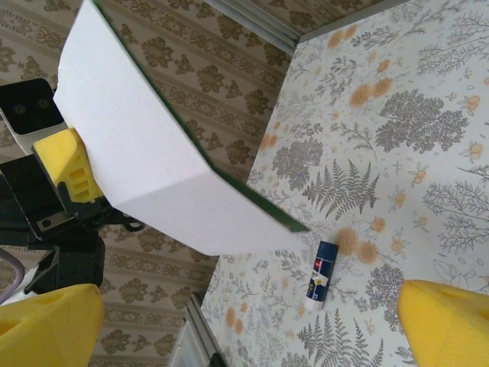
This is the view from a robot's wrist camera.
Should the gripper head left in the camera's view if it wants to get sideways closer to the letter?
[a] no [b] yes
[b] yes
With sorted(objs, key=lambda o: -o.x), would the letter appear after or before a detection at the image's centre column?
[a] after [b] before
[a] after
